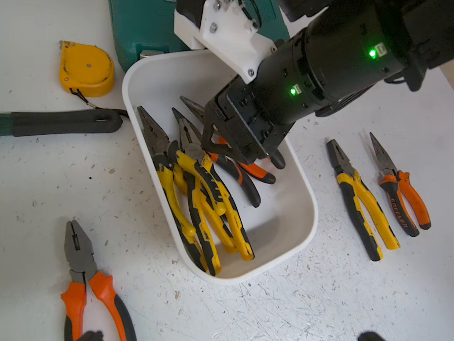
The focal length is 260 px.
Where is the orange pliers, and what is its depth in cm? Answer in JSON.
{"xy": [394, 183], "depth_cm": 40.2}
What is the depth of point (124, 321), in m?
0.245
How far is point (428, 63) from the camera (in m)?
0.147
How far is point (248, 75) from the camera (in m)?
0.227
